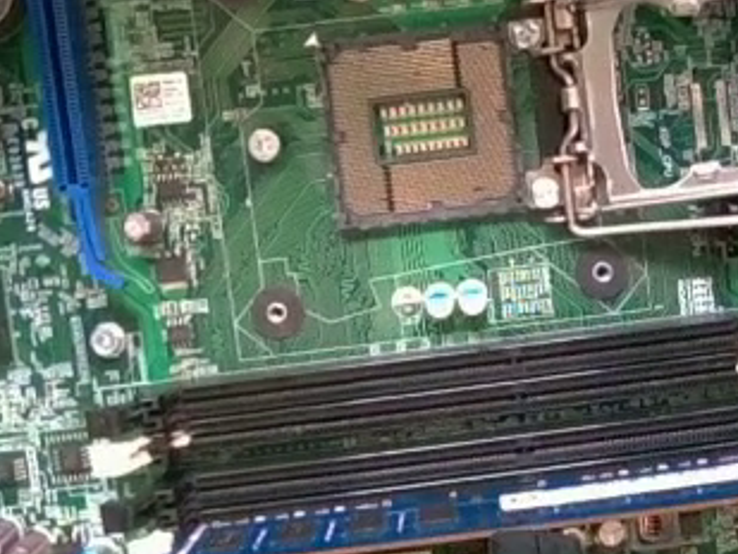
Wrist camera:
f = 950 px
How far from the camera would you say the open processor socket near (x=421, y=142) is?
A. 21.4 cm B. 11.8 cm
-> A
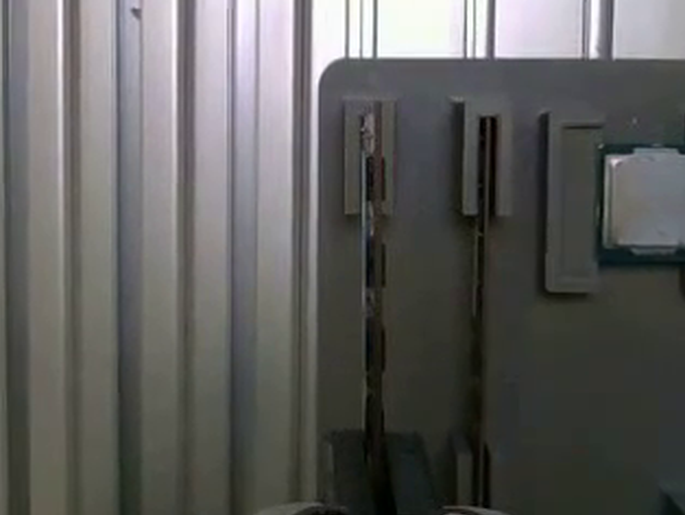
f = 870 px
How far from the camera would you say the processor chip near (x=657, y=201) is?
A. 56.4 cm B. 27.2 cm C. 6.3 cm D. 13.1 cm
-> B
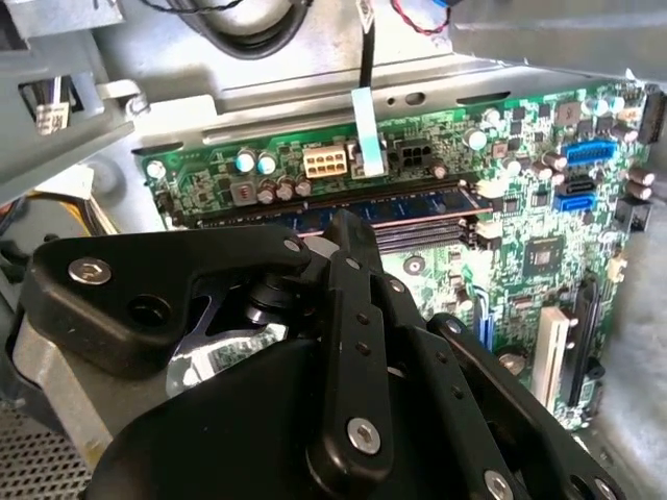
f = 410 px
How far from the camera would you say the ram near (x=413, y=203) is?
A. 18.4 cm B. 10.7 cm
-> A
